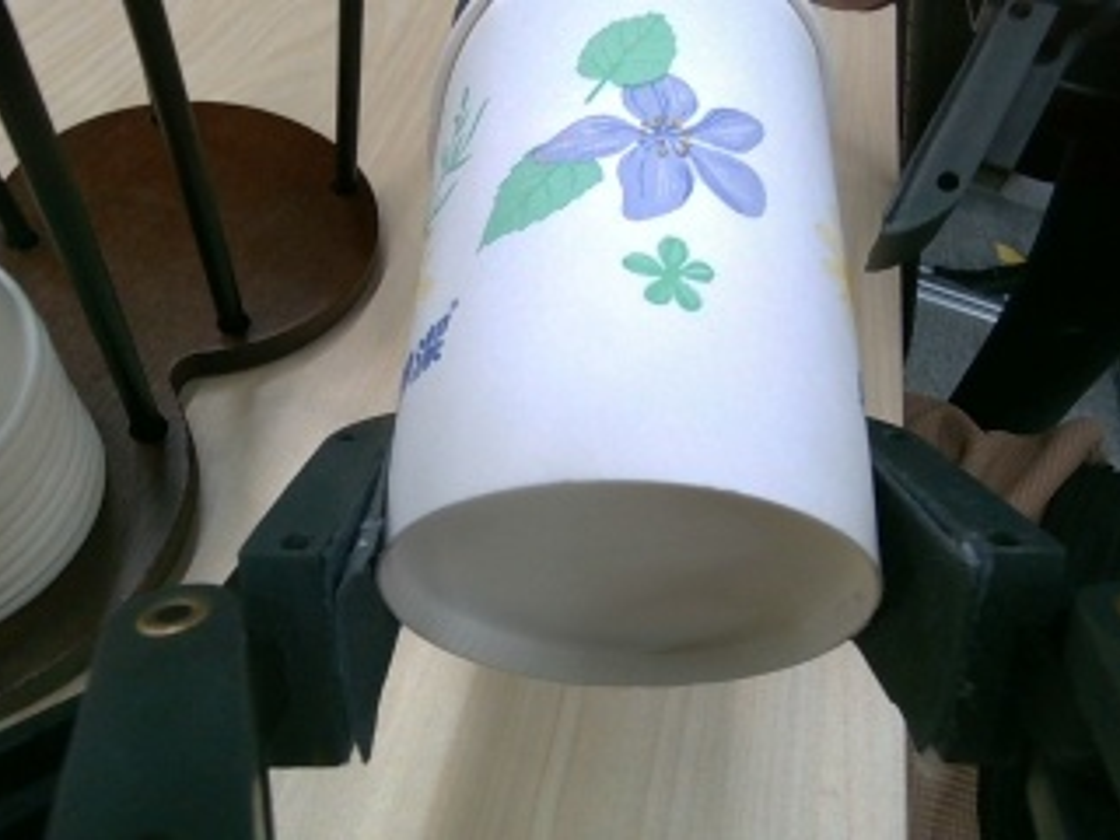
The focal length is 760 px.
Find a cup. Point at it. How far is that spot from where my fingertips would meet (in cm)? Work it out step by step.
Where the fingertips would meet: pixel (608, 470), depth ≈ 11.4 cm
Cup: pixel (631, 530), depth ≈ 6.4 cm
Forward = object depth - fingertip depth = 6.4 - 11.4 = -5.0 cm
Right of the fingertips ≈ -0.2 cm
Down from the fingertips ≈ 0.2 cm
Total distance = √(forward² + right² + down²) = √((-5.0)² + (-0.2)² + 0.2²) = 5.0 cm
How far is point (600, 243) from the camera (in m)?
0.068
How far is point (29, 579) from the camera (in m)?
0.152
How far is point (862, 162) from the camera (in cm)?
32.5
